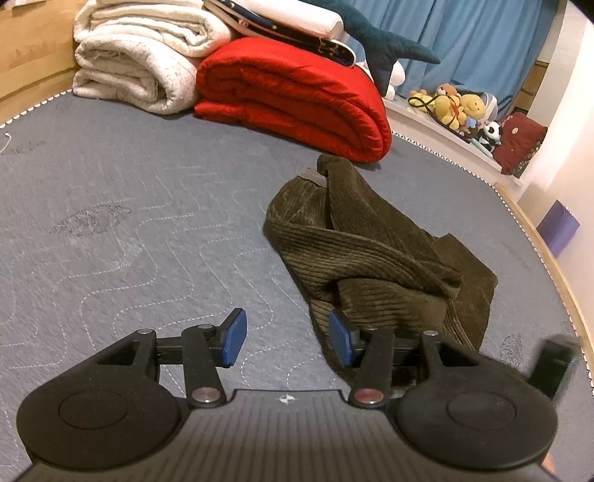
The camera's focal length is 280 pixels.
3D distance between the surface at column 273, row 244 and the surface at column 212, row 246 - 10 centimetres
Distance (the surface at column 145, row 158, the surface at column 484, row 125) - 165 centimetres
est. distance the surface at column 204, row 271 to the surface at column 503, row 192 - 150 centimetres
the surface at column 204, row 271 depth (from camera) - 37 centimetres
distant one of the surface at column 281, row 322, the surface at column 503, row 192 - the surface at column 503, row 192
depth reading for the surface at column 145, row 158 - 52 centimetres
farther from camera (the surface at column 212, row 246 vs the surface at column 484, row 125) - the surface at column 484, row 125
